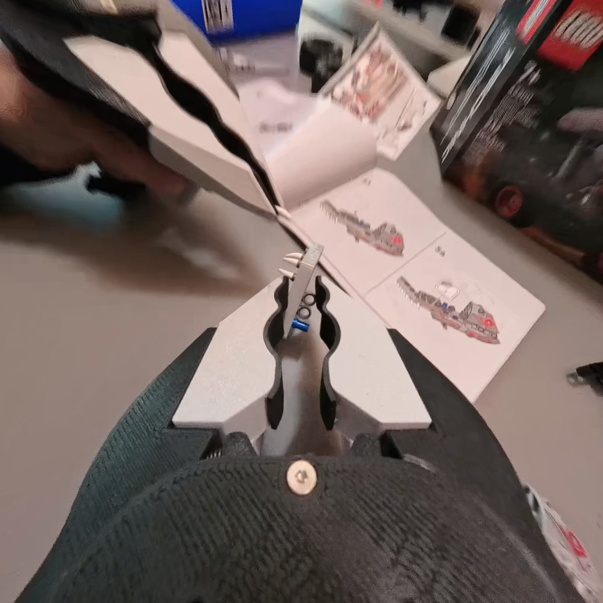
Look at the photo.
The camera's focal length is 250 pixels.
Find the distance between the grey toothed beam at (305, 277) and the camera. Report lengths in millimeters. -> The grey toothed beam at (305, 277) sits about 140mm away.
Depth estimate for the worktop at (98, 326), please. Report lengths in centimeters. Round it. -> Estimated at 16cm.
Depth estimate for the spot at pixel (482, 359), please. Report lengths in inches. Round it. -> Approximately 7in.
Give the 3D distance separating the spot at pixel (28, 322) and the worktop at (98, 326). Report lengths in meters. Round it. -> roughly 0.04m
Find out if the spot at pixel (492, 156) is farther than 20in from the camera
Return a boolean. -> False
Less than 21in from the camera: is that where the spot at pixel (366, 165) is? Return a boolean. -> True
